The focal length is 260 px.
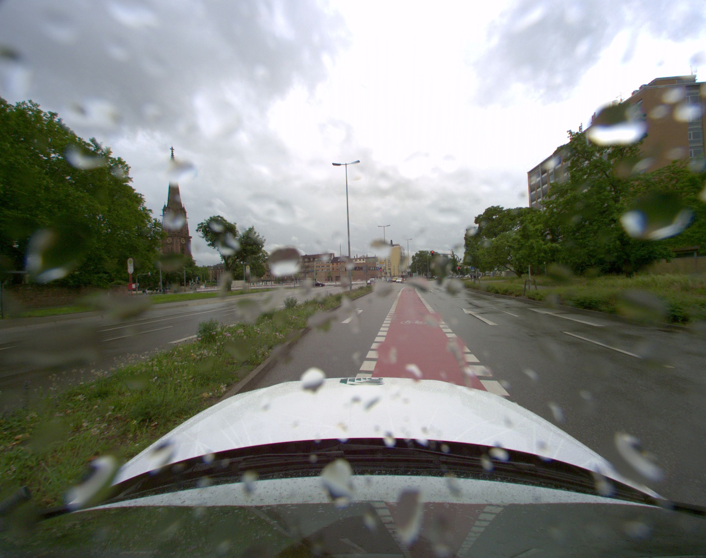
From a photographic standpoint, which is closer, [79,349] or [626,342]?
[626,342]

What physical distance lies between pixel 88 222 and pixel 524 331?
122 feet

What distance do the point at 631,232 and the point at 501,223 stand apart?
5082 centimetres

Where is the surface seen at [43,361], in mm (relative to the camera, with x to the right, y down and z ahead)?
(-7257, 1910, 6104)

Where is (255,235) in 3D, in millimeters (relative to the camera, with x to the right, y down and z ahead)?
(-15431, -6249, 39934)

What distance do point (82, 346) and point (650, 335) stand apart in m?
15.1

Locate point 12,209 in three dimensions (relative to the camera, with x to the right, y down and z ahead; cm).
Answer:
(-2581, -503, 1973)

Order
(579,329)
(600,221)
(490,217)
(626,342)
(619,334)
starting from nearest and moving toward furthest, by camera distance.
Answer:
(626,342) < (619,334) < (579,329) < (600,221) < (490,217)

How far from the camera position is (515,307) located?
12.9 meters

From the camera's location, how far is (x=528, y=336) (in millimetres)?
6716

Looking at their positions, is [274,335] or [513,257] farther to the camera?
[513,257]

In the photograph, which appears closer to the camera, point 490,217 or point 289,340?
point 289,340

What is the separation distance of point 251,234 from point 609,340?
3991 centimetres

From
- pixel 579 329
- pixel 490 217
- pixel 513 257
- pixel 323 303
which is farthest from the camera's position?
pixel 490 217

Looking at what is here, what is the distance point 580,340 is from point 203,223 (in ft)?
135

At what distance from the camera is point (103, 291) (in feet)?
124

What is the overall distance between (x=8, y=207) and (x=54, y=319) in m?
14.7

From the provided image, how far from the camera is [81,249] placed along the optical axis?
25.6m

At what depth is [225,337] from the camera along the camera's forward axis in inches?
236

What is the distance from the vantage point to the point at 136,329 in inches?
417

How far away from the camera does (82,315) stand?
15722 mm

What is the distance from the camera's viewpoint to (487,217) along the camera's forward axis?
233ft

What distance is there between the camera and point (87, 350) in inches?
277
